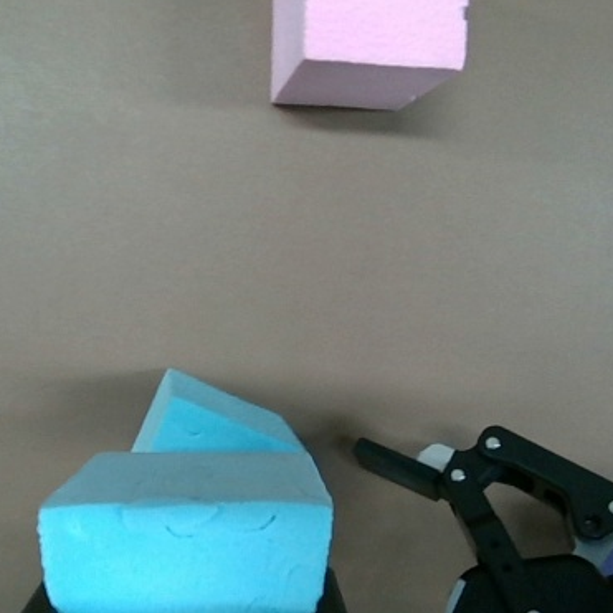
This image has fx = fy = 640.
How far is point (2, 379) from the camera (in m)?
0.289
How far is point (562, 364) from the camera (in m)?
0.324
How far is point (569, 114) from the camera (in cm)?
30.4
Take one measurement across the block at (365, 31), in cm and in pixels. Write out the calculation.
Physical size ≈ 7.8 cm
Edges: (273, 31), (466, 31)
Size in the image = 466 − 273 = 193 px
